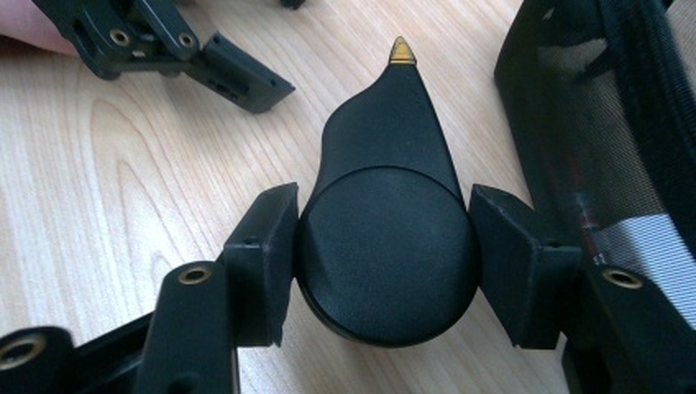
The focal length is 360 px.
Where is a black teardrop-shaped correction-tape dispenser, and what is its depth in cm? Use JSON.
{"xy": [388, 250], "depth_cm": 7.8}
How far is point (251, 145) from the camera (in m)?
0.16
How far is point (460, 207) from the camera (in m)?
0.08
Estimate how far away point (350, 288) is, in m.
0.08
